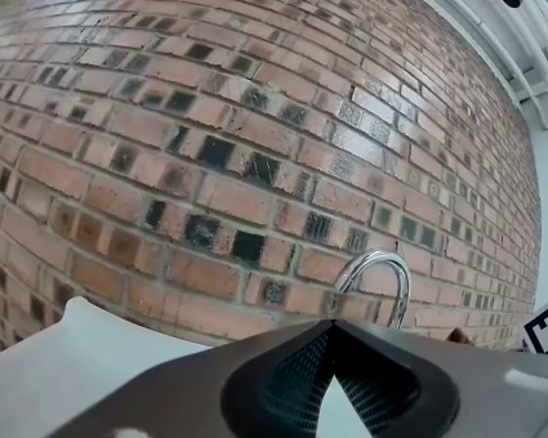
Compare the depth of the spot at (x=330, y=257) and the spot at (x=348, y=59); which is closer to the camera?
the spot at (x=330, y=257)
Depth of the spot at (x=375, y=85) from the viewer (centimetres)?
37.1cm
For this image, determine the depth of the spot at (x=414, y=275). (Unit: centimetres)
33.5cm
